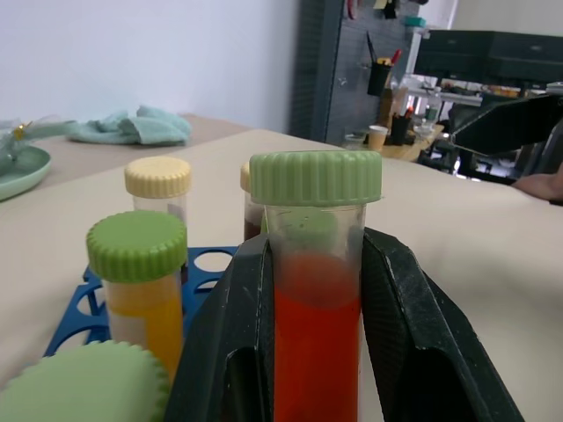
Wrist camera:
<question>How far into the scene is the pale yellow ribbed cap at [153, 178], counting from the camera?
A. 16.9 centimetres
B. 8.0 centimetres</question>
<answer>A</answer>
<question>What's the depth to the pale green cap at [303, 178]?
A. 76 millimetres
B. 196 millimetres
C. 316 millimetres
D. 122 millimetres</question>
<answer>A</answer>
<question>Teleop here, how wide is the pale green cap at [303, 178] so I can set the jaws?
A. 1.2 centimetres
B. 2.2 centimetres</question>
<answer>A</answer>
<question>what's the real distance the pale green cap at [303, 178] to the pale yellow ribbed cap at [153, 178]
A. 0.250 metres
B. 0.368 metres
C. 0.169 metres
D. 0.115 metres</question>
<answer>D</answer>
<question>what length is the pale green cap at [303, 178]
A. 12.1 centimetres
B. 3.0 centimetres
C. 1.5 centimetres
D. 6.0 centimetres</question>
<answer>B</answer>
